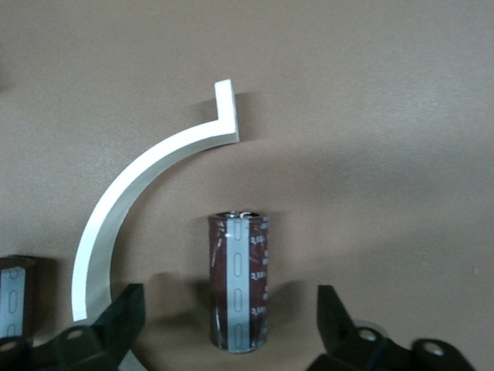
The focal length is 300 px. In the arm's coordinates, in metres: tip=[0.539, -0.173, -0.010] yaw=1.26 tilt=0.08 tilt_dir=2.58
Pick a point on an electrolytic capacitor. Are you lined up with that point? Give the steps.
Electrolytic capacitor: pixel (239, 282)
Where the gripper would land: (230, 302)
Gap right in the image ≈ 0.006 m
Gap up in the image ≈ 0.021 m
Image right, in the arm's axes = (cos(yaw), sin(yaw)) = (cos(1.26), sin(1.26)) = (0.306, 0.952)
Image up, in the arm's axes = (-sin(yaw), cos(yaw)) = (-0.952, 0.306)
Move = gap right * image right + gap up * image up = 0.006 * (0.306, 0.952) + 0.021 * (-0.952, 0.306) = (-0.018, 0.012) m
Goal = tip + move = (0.539, -0.173) + (-0.018, 0.012) = (0.521, -0.161) m
Length of the move = sqrt((-0.018)^2 + 0.012^2) = 0.022 m
Lined up (within 0.02 m)? 0.022 >= 0.02, so no
